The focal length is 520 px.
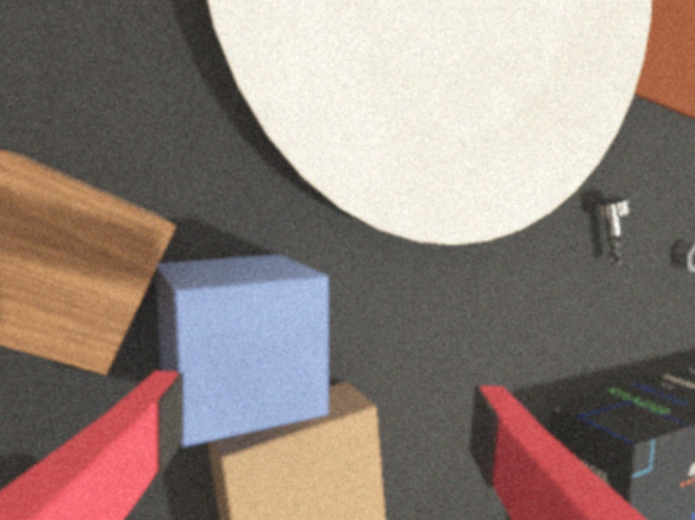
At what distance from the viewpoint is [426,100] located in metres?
0.263

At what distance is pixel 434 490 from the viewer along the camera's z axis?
1.025 ft

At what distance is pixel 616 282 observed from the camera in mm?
358

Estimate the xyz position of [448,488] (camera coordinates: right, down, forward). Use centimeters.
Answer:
(6.1, 13.8, 31.7)

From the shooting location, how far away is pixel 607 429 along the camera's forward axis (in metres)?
0.314

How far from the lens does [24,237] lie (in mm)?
151

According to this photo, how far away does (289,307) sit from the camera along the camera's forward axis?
7.48 inches

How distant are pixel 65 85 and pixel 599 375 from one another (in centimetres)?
36.1

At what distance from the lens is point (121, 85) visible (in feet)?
0.667

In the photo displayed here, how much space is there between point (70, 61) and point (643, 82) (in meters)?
0.329

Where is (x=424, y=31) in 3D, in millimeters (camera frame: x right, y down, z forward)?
(38, -114, 257)

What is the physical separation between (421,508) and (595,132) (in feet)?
0.802

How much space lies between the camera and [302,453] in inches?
9.04

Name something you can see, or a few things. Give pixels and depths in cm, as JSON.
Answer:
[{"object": "cube", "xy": [244, 342], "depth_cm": 18.5}, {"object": "plate", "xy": [431, 19], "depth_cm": 25.7}, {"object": "box", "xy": [299, 488], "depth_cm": 23.2}]
